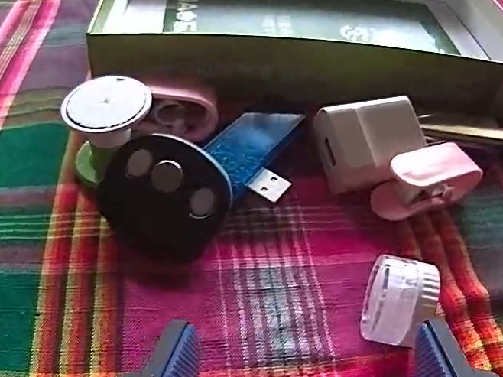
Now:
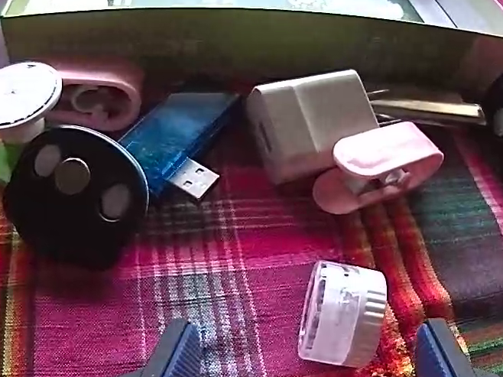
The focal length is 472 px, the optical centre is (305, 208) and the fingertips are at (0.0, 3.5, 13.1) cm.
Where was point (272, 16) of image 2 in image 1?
[327, 46]
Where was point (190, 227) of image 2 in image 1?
[264, 228]
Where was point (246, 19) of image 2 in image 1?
[305, 48]
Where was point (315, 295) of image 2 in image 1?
[378, 283]
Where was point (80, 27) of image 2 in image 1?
[159, 47]
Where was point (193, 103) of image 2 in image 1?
[266, 120]
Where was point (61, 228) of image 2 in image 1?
[152, 223]
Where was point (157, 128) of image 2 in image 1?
[235, 141]
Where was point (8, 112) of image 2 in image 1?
[104, 118]
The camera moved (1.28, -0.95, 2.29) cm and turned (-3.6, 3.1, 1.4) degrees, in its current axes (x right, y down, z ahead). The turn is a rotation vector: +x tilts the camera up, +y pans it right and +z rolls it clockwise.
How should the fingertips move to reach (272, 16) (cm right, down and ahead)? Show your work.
Match in image 1: (327, 46)
Lens distortion: too large to triangulate
Depth by eye ≈ 17.3 cm
Right of the camera ≈ -1.3 cm
Down from the camera ≈ -7.5 cm
From the fingertips = (right, down, depth) - fingertips = (-1.3, -7.5, 17.3) - (0.0, 3.5, 13.1) = (-1.3, -11.0, 4.2) cm
Would the fingertips close on that exact spot? no
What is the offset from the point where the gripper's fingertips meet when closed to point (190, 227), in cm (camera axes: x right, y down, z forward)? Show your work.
Match in image 1: (264, 228)
Lens distortion: small
With the camera's turn undone = (264, 228) rotated by (3.6, -3.1, -1.4) degrees = (238, 200)
Parallax in x = 238 - 190 = 48 px
Pixels from centre = 238 - 305 = -67 px
Depth = (focal length × move right - pixels from centre × move ahead) / parallax = (472 × 1.28 - (-67) × 2.29) / 48 = (604.16 - (-153.43)) / 48 = 757.59 / 48 = 15.8 cm
Right of the camera = (x - centre x) × depth / focal length = (190 - 305) × 15.8 / 472 = -3.8 cm
Down from the camera = (y - centre y) × depth / focal length = (227 - 208) × 15.8 / 472 = 0.6 cm
From the fingertips = (right, down, depth) - fingertips = (-3.8, 0.6, 15.8) - (0.0, 3.5, 13.1) = (-3.8, -2.9, 2.7) cm
Would the fingertips close on that exact spot? no
